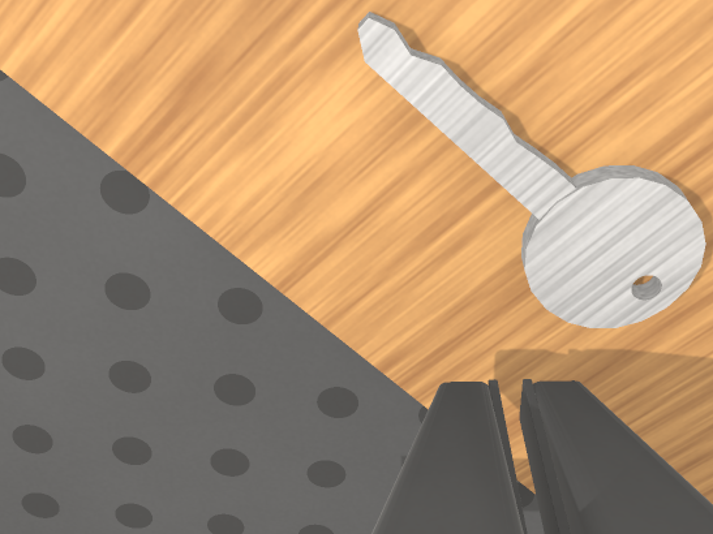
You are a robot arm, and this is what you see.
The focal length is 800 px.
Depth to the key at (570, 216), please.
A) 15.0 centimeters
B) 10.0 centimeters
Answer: B
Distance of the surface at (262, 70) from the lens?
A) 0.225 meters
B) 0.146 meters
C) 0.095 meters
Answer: C
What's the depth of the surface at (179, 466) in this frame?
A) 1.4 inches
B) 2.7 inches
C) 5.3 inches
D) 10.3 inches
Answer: C
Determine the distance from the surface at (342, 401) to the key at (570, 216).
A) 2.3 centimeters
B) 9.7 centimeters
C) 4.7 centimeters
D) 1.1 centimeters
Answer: C
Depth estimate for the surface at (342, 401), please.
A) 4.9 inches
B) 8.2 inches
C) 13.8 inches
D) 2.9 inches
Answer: A
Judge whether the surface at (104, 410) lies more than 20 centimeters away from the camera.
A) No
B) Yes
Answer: A
